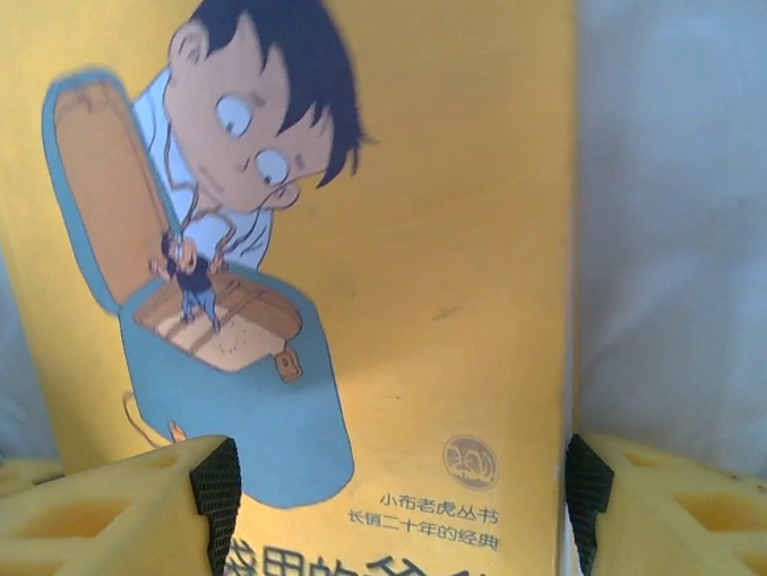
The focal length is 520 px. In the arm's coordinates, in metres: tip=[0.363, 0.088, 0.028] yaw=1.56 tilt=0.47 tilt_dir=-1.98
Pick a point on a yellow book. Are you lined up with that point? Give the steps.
Yellow book: pixel (277, 170)
Where the gripper would land: (421, 436)
Error right in the image ≈ -0.030 m
Error up in the image ≈ 0.050 m
Image right, in the arm's axes = (cos(yaw), sin(yaw)) = (cos(1.56), sin(1.56)) = (0.011, 1.000)
Image up, in the arm's axes = (-sin(yaw), cos(yaw)) = (-1.000, 0.011)
Move = error right · image right + error up · image up = -0.030 · (0.011, 1.000) + 0.050 · (-1.000, 0.011) = (-0.050, -0.029) m
Target = tip + move = (0.363, 0.088) + (-0.050, -0.029) = (0.313, 0.059) m
Distance to move = √((-0.050)² + (-0.029)²) = 0.058 m
Lined up (within 0.02 m)? 0.058 ≥ 0.02, so no
